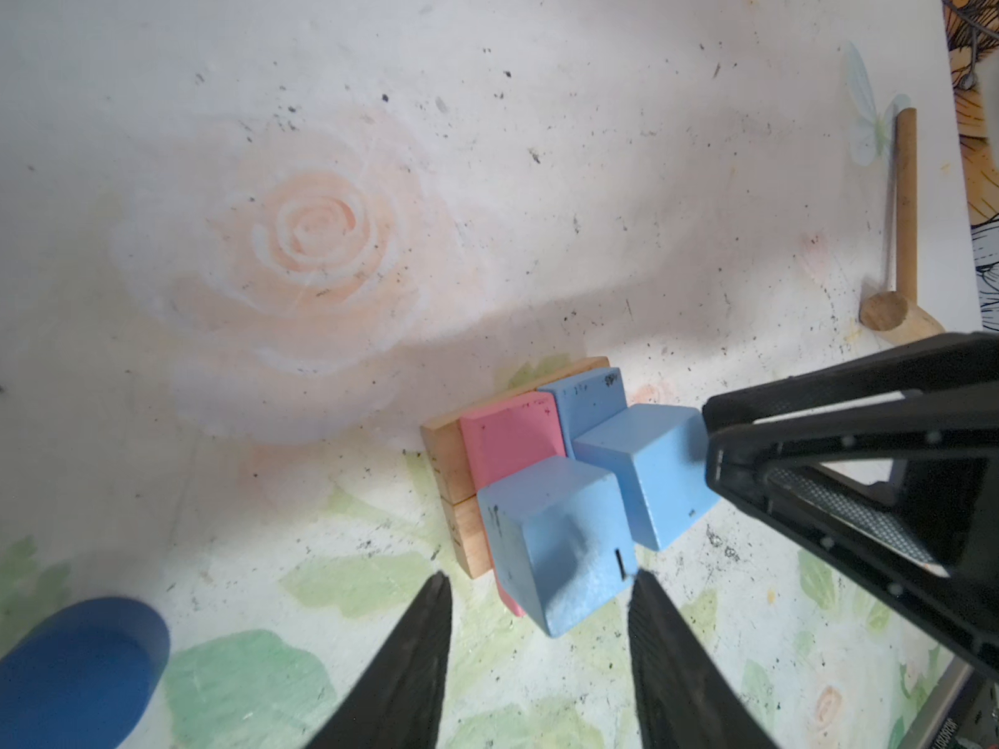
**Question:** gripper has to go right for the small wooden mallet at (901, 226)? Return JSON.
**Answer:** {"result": true}

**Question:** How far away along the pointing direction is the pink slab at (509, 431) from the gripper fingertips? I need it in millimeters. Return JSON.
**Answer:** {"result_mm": 45}

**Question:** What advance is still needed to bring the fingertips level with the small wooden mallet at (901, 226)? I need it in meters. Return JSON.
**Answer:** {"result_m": 0.259}

